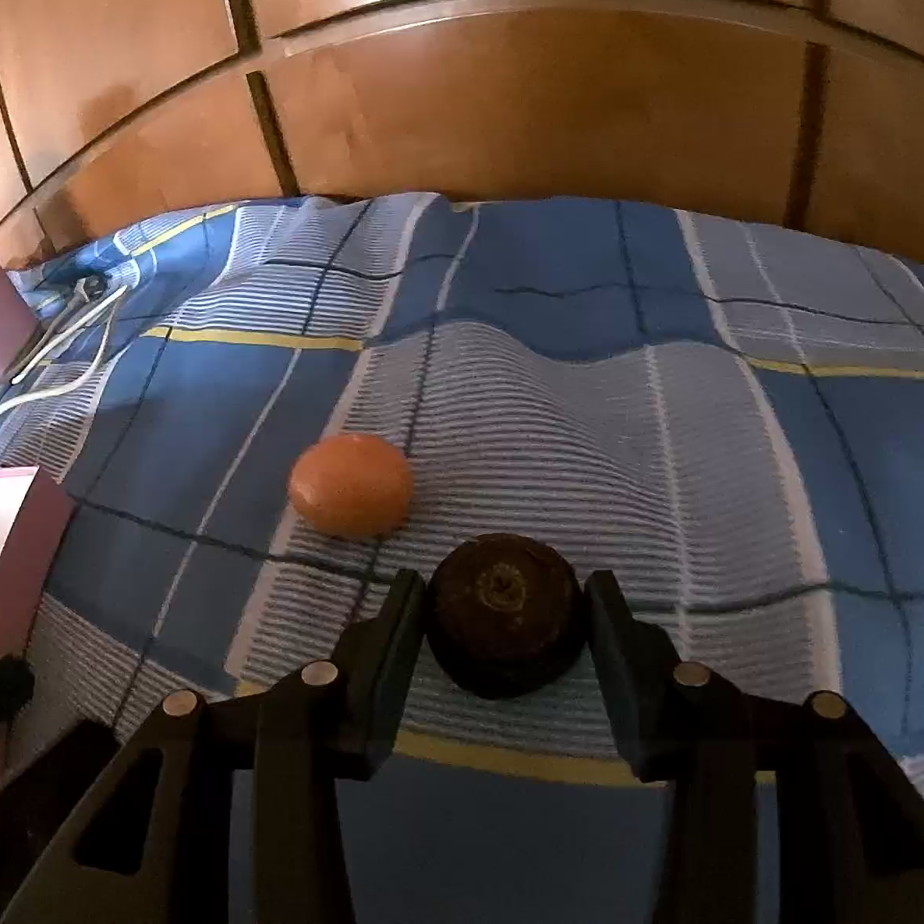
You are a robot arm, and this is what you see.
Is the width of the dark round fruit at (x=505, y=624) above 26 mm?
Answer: yes
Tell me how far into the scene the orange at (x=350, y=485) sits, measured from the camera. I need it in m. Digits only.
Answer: 0.133
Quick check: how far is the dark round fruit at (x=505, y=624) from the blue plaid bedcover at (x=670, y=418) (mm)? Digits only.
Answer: 97
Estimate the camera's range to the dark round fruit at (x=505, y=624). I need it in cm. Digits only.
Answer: 10.3
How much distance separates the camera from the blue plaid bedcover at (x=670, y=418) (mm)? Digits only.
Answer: 161
